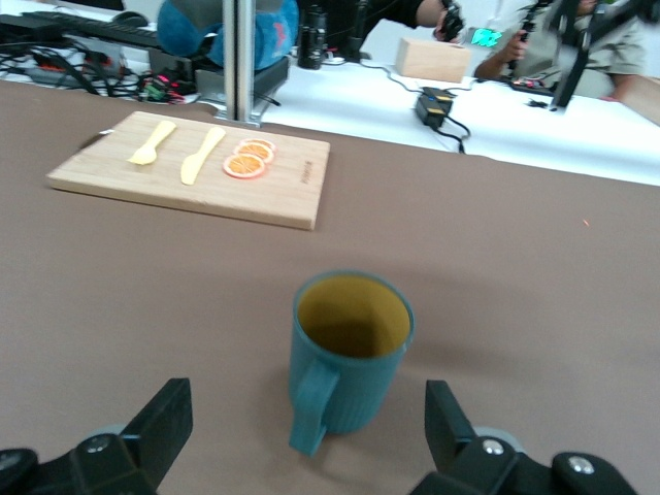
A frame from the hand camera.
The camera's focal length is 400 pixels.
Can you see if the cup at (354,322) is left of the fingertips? No
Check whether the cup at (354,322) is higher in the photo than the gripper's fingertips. Yes
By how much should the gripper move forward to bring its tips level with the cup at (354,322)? 5.7 inches
